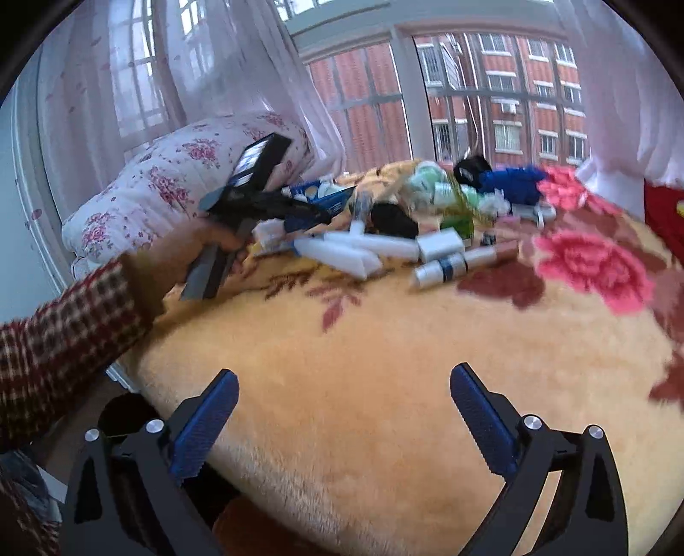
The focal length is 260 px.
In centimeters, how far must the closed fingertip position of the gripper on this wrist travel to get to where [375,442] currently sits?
4.7

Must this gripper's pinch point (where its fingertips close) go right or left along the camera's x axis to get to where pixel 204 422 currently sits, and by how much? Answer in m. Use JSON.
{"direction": "left", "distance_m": 0.050}

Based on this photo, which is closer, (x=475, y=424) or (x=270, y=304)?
(x=475, y=424)

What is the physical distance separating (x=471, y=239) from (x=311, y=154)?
1.887ft

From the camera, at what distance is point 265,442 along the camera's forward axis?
0.142 m

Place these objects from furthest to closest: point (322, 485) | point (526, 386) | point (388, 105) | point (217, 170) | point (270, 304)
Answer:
point (388, 105), point (217, 170), point (270, 304), point (526, 386), point (322, 485)

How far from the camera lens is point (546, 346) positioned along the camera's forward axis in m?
0.164

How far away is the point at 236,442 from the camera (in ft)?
0.482

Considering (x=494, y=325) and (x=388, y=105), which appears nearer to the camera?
(x=494, y=325)

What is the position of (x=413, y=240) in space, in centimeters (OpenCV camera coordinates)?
(8.5, -6.9, 31.1)

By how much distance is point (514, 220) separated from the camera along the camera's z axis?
331 mm

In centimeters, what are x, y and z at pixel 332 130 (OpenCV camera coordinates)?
(-3.2, -44.9, 61.0)

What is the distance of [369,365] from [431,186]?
353 mm

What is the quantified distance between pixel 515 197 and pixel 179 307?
0.529 meters

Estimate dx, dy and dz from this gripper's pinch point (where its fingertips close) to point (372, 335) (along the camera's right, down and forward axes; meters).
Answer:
(0.022, -0.005, 0.083)

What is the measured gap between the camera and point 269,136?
10.35 inches

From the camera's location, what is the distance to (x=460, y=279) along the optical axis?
0.882ft

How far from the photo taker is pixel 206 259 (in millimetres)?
262

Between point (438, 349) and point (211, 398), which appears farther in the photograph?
point (438, 349)

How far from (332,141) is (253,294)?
540 mm

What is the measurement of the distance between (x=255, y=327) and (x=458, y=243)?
0.796 ft

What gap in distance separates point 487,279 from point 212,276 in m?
0.306

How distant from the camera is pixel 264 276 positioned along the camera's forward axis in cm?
35.0

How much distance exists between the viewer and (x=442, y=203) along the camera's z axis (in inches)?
15.27

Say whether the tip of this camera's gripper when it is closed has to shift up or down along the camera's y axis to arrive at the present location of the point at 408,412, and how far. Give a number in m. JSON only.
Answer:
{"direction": "down", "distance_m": 0.032}

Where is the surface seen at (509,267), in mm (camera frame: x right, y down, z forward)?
(193, -33, 262)

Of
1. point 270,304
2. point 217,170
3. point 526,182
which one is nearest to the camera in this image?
point 270,304
